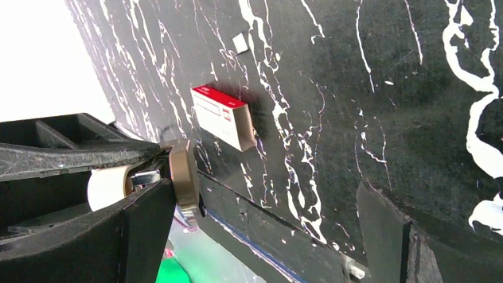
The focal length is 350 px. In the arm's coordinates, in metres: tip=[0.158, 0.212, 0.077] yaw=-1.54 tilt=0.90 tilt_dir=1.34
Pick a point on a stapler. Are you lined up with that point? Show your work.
Stapler: pixel (182, 178)
Going straight down, the gripper lands at: (363, 128)
Error right in the image ~ -0.022 m
Error up in the image ~ 0.005 m (as if seen from straight overhead; perspective puts the point's pixel below the landing spot)
Image right, in the arm's axes = (cos(yaw), sin(yaw)) = (cos(-1.54), sin(-1.54)) = (0.031, -1.000)
Image up, in the arm's axes = (-sin(yaw), cos(yaw)) = (1.000, 0.031)
Move = error right * image right + error up * image up = -0.022 * (0.031, -1.000) + 0.005 * (1.000, 0.031) = (0.004, 0.022) m
Target = tip + move = (0.158, 0.212) + (0.004, 0.022) = (0.162, 0.234) m
Distance to move = sqrt(0.004**2 + 0.022**2) = 0.022 m
Lined up (within 0.02 m)? 0.022 >= 0.02, so no
